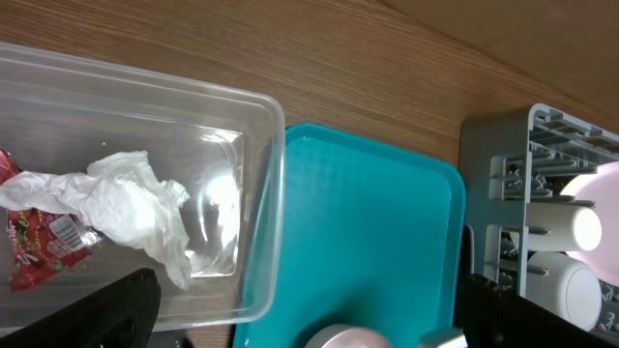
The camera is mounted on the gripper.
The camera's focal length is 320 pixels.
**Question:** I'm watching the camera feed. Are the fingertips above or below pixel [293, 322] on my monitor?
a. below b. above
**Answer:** b

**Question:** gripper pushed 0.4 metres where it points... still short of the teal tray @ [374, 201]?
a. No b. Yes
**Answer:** a

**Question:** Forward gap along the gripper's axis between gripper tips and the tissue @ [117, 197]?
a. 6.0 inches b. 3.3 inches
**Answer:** a

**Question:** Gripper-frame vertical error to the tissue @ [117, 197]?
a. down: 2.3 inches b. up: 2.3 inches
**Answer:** a

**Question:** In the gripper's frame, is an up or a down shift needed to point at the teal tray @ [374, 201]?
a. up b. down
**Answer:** b

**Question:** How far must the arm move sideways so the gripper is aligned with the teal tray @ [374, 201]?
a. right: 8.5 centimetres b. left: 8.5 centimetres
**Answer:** a

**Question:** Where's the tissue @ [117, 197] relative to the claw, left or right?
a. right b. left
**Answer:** b

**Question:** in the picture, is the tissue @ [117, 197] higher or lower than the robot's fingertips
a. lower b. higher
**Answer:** b

